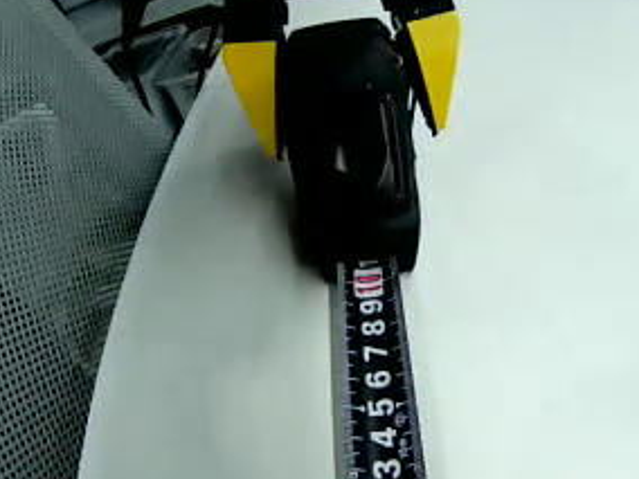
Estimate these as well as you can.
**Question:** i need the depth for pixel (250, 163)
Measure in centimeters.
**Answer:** about 26.3 cm

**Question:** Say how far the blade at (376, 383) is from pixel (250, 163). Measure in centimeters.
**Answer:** about 15.8 cm

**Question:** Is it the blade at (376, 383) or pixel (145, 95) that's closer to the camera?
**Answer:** the blade at (376, 383)

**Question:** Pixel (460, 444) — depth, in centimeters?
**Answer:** about 13.4 cm

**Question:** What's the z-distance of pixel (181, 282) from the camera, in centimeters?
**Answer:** about 20.8 cm

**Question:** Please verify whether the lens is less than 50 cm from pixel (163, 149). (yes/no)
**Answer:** yes

